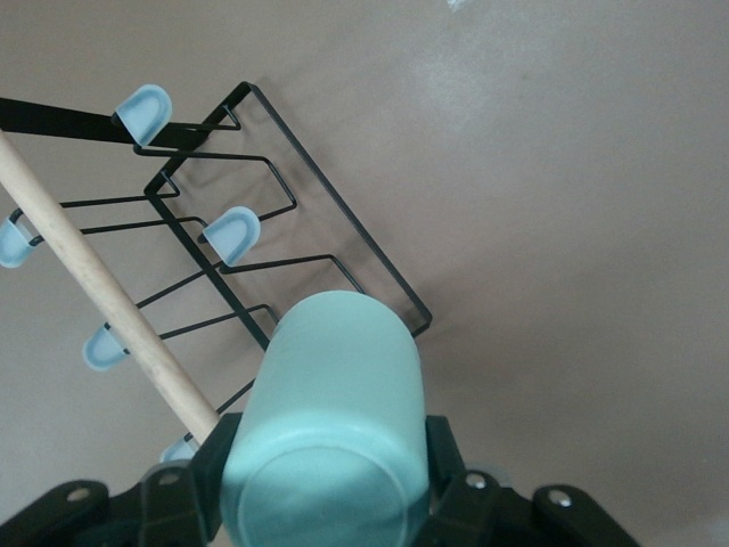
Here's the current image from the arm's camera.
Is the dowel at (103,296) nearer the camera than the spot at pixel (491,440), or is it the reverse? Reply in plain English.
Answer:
Comparing the dowel at (103,296) and the spot at pixel (491,440), the smaller distance from the camera belongs to the dowel at (103,296).
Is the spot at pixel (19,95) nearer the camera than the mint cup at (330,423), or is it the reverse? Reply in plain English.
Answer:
Comparing the spot at pixel (19,95) and the mint cup at (330,423), the smaller distance from the camera belongs to the mint cup at (330,423).
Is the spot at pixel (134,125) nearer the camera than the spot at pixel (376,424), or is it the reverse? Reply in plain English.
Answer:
Comparing the spot at pixel (134,125) and the spot at pixel (376,424), the smaller distance from the camera belongs to the spot at pixel (376,424).
